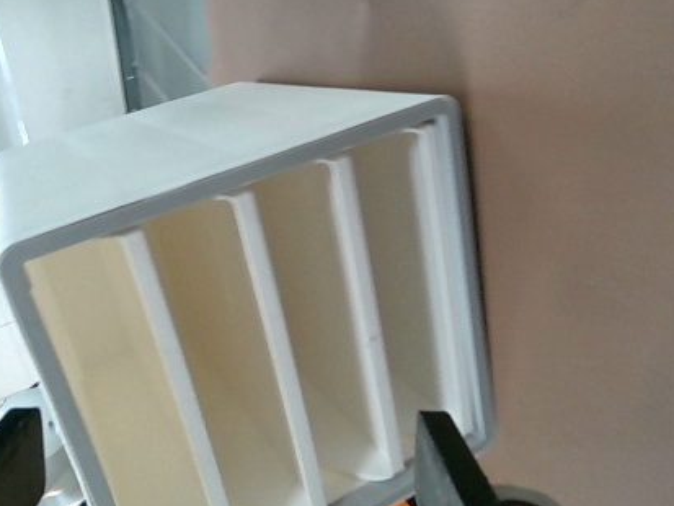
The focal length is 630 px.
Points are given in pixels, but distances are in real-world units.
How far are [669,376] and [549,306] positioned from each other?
0.080 meters

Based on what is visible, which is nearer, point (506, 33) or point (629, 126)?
point (629, 126)

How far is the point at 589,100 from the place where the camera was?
336 mm

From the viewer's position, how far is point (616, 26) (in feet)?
1.012

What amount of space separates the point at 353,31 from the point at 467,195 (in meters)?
0.166

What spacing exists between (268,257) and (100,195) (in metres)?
0.105

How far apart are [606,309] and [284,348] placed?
0.618ft

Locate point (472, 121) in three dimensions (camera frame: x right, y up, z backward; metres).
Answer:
(0.087, 0.086, -0.417)

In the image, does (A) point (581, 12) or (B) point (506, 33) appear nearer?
(A) point (581, 12)

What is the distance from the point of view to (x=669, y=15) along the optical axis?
28.6 cm

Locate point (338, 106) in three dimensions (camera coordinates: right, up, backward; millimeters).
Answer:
(1, 103, -441)

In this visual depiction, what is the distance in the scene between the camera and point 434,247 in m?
0.451

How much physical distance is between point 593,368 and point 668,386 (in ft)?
0.159

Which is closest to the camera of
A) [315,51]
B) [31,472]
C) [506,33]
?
[31,472]

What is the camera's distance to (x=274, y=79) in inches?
25.68

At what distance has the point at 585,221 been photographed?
0.367 metres

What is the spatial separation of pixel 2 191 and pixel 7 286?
0.456 feet

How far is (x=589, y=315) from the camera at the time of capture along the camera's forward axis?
39.0cm

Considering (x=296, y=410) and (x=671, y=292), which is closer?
(x=671, y=292)

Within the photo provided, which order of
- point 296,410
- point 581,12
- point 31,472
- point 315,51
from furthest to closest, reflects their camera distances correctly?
point 315,51 > point 296,410 > point 581,12 > point 31,472

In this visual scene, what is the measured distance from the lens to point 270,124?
0.431m

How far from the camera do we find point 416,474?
0.515 ft

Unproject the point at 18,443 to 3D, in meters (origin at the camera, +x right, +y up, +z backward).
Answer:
(-0.069, -0.041, -0.133)
